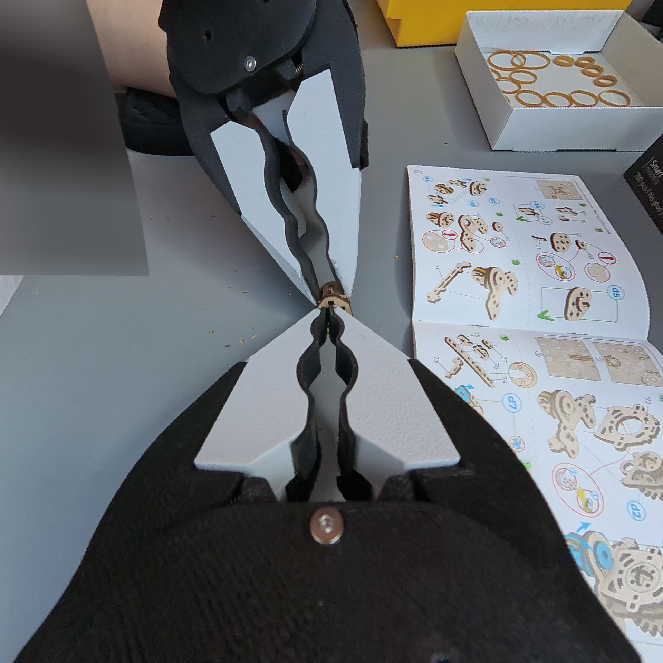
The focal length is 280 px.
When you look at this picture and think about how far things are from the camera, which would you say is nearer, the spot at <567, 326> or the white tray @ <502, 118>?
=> the spot at <567, 326>
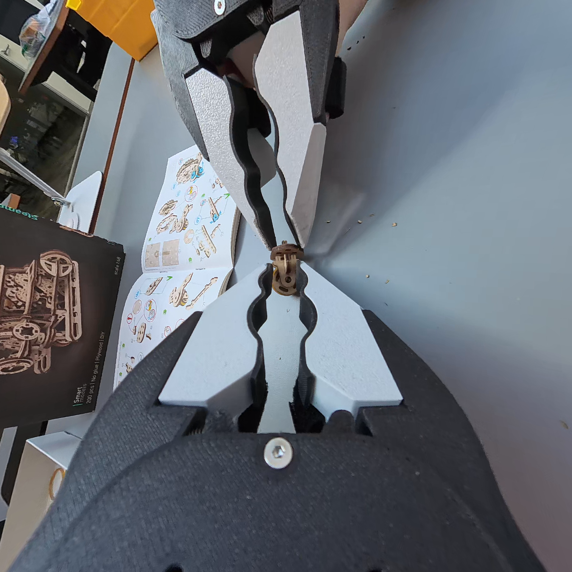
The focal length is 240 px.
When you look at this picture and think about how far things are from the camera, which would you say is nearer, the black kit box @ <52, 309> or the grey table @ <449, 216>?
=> the grey table
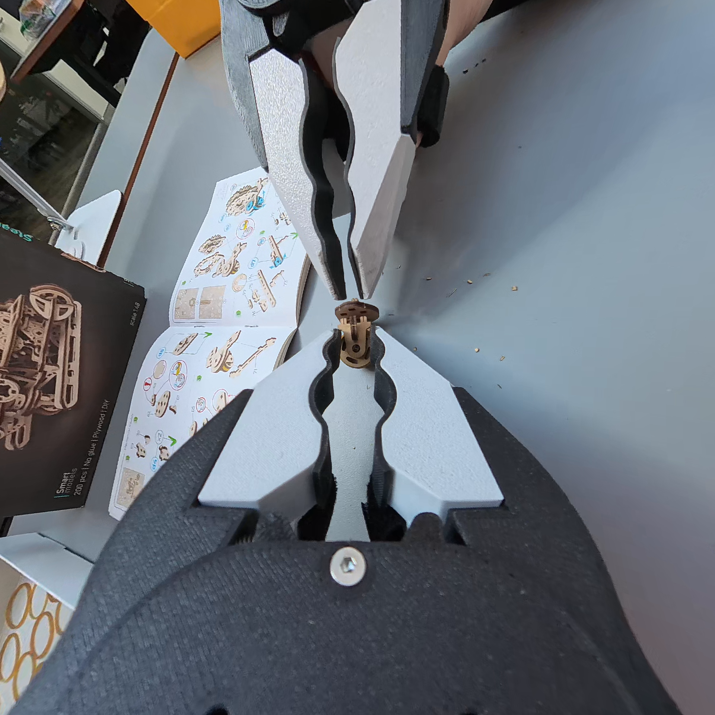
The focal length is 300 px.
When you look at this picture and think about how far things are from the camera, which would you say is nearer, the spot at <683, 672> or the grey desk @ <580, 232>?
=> the spot at <683, 672>
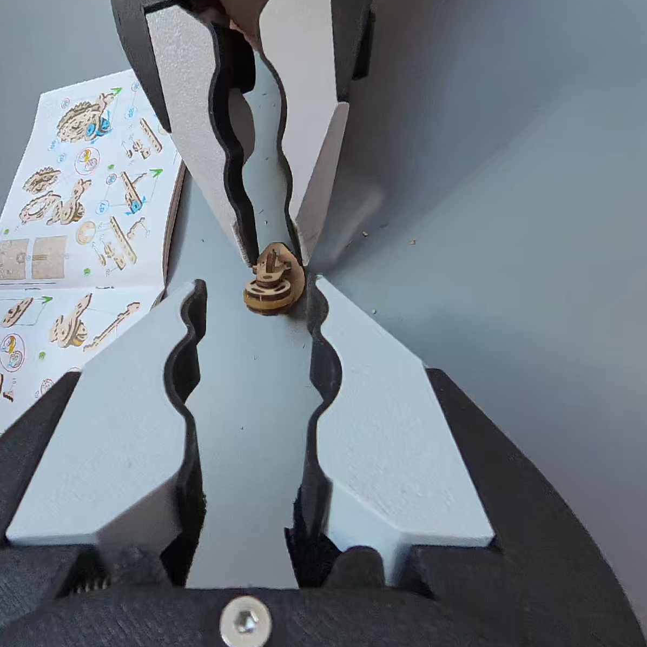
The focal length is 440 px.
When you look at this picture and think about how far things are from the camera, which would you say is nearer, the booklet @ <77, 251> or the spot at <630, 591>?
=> the spot at <630, 591>
